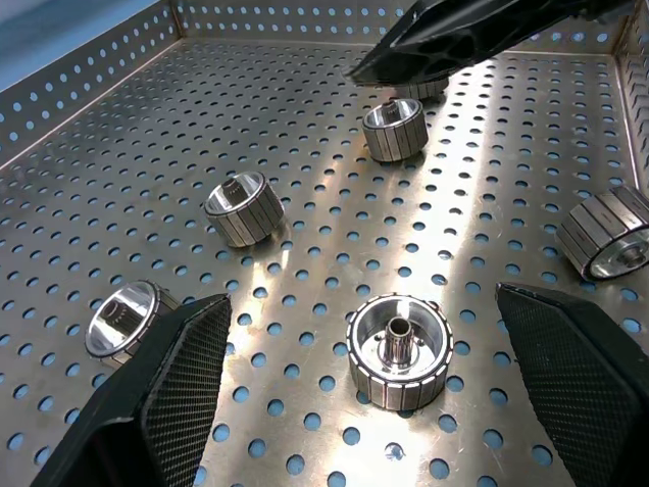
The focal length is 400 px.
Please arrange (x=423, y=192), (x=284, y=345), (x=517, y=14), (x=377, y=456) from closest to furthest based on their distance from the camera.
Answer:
(x=517, y=14)
(x=377, y=456)
(x=284, y=345)
(x=423, y=192)

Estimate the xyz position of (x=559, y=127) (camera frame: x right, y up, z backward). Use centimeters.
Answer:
(15.5, 7.7, -26.0)

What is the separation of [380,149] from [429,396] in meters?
0.15

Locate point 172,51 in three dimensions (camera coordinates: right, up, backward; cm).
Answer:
(-16.8, 21.3, -44.1)

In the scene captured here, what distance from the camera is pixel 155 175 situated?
0.929ft

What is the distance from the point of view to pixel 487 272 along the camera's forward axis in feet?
0.63

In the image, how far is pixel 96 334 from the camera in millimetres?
178

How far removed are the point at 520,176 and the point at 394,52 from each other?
14.5cm

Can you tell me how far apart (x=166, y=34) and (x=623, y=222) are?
0.47m

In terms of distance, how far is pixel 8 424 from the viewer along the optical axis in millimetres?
171

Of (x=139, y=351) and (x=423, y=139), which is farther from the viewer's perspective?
(x=423, y=139)

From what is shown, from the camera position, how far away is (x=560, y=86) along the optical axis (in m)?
0.29

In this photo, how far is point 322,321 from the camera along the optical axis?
185 mm

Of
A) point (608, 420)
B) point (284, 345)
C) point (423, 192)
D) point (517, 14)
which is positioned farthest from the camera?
point (423, 192)

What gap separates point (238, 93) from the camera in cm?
35.0

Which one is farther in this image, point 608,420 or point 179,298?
point 179,298

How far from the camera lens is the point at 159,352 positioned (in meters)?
0.07

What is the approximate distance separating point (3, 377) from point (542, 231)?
27.7cm

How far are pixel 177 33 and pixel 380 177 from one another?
0.35 meters

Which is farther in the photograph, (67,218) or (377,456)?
(67,218)

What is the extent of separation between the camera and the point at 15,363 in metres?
0.19

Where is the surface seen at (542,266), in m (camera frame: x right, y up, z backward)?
(0.105, -0.012, -0.190)

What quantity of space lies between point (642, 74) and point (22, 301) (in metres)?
0.41
